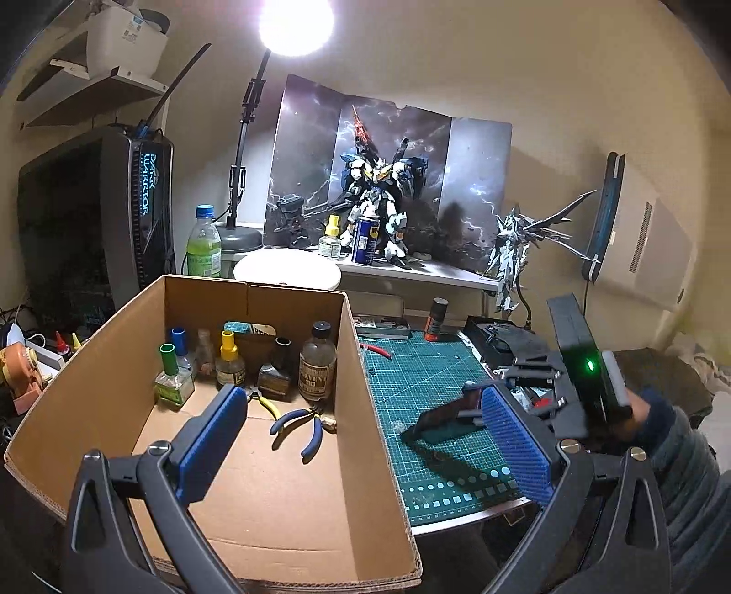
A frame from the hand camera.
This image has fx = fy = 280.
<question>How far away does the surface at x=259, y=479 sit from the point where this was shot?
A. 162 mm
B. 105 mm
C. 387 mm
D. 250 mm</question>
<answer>D</answer>
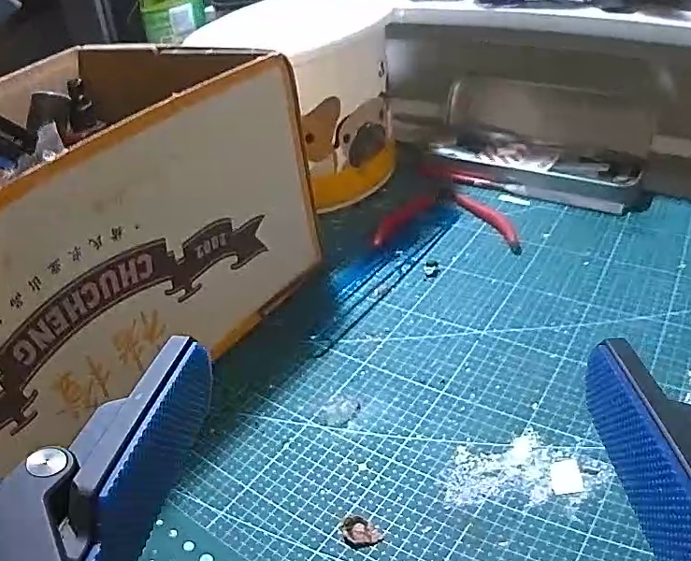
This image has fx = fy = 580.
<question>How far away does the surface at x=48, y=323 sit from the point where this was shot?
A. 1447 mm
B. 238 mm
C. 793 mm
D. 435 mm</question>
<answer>B</answer>
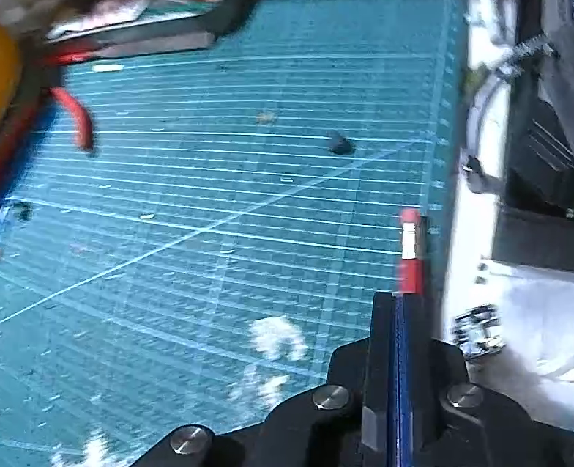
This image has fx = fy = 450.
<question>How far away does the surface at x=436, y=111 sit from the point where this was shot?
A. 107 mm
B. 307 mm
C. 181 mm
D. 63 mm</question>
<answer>C</answer>
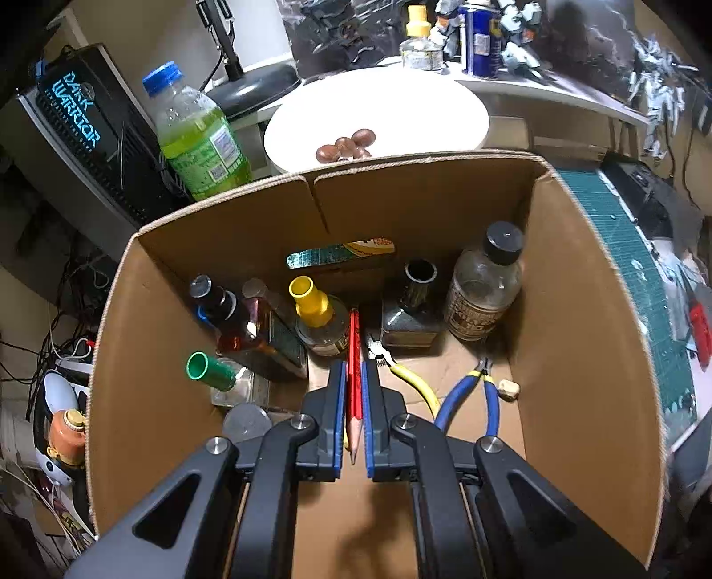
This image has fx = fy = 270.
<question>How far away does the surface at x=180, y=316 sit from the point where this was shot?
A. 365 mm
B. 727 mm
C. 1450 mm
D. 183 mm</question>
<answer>D</answer>
